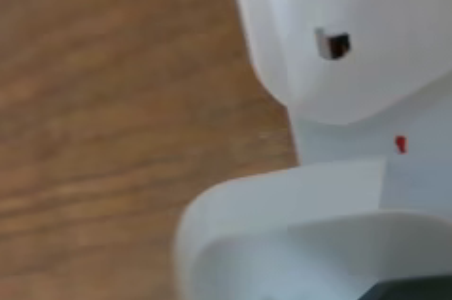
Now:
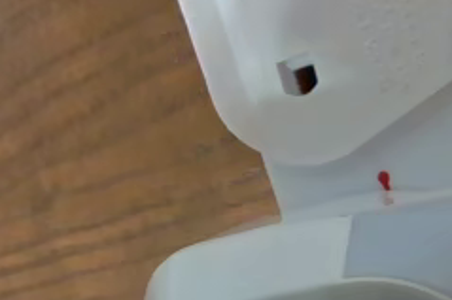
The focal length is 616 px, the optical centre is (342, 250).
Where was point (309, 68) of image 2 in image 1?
[343, 37]
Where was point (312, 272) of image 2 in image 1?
[351, 204]
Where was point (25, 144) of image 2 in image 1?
[38, 90]
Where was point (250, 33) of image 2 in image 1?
out of view
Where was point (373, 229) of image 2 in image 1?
[406, 172]
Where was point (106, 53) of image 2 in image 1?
[133, 10]
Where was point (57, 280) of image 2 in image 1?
[55, 227]
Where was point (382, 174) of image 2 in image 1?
[400, 138]
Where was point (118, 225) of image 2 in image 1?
[124, 177]
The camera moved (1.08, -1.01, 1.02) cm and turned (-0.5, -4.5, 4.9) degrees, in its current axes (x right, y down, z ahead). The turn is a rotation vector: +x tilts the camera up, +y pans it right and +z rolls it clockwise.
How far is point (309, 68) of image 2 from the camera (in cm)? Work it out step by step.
Match in image 1: (343, 37)
Lens distortion: small
Without the rotation = (343, 37) rotated by (0.5, 4.5, -4.9) degrees = (373, 29)
Shift in x = 373 - 309 = 64 px
Pixels from centre = 373 - 342 = 31 px
Depth = (focal length · move right - pixels from centre · move ahead) / shift = (616 · 1.08 - 31 · 1.02) / 64 = (665.28 - 31.62) / 64 = 633.66 / 64 = 9.9 cm
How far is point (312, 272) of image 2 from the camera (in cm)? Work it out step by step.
Match in image 1: (351, 204)
Lens distortion: small
Without the rotation = (351, 204) rotated by (0.5, 4.5, -4.9) degrees = (395, 196)
Shift in x = 395 - 312 = 83 px
Pixels from centre = 395 - 342 = 53 px
Depth = (focal length · move right - pixels from centre · move ahead) / shift = (616 · 1.08 - 53 · 1.02) / 83 = (665.28 - 54.06) / 83 = 611.22 / 83 = 7.4 cm
